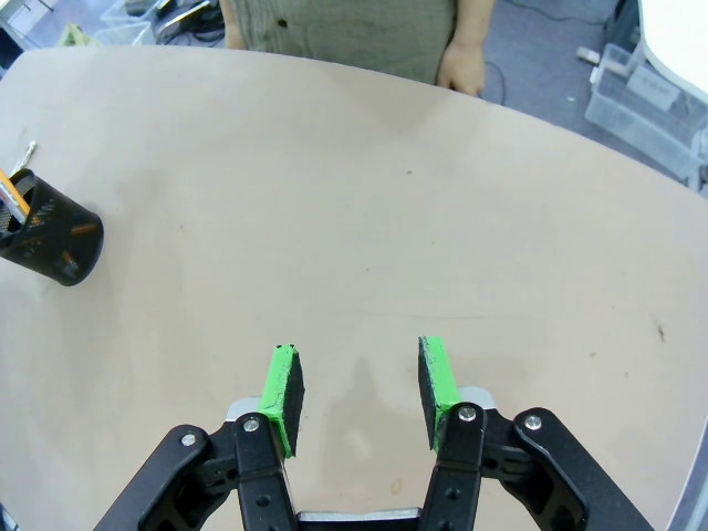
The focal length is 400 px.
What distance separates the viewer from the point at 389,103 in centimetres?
33.0

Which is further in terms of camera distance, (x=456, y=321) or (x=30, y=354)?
(x=30, y=354)

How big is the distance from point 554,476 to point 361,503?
0.646 ft

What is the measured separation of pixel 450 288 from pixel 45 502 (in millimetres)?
437

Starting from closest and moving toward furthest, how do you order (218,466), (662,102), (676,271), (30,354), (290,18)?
1. (218,466)
2. (676,271)
3. (30,354)
4. (290,18)
5. (662,102)

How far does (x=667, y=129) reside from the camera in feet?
3.644

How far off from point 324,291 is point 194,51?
0.341 meters

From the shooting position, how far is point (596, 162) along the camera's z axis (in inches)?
11.32

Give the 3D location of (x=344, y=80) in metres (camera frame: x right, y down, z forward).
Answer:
(-0.009, -0.181, 0.346)

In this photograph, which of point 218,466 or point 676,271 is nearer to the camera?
point 218,466

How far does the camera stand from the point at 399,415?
10.11 inches

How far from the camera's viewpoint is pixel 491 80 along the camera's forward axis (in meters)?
1.296

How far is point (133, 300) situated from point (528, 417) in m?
0.320

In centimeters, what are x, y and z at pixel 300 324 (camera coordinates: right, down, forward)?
(-3.9, 3.7, 28.4)

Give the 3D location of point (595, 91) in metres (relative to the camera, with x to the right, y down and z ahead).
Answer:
(0.855, -0.647, 1.140)

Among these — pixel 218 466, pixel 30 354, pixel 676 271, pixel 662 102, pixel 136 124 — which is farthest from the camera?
pixel 662 102

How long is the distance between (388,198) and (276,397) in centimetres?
21.3

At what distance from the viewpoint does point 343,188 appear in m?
0.311

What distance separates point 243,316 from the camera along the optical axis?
0.957 feet

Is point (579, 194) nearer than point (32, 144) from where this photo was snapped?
Yes

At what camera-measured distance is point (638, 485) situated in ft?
0.698

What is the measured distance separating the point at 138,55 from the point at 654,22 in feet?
2.218

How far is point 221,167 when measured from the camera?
336 millimetres
